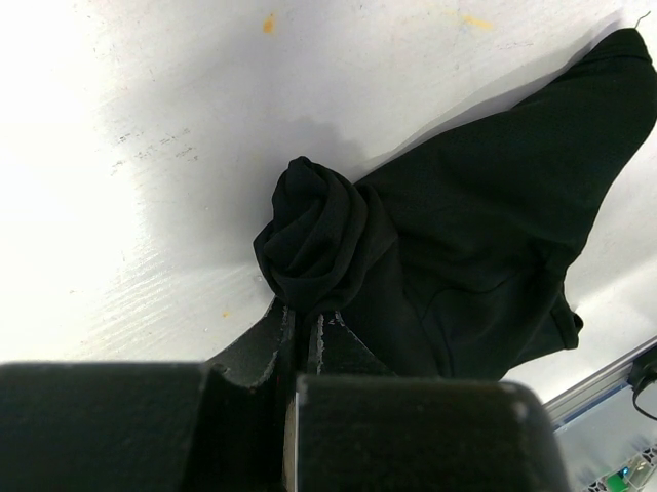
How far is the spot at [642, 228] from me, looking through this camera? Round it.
The spot at [642, 228] is at a depth of 25 centimeters.
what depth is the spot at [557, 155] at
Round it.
The depth of the spot at [557, 155] is 16 centimeters.
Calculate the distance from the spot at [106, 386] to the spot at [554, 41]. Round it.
The straight-line distance between the spot at [106, 386] and the spot at [554, 41] is 18 centimeters.
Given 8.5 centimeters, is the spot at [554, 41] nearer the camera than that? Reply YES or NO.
NO
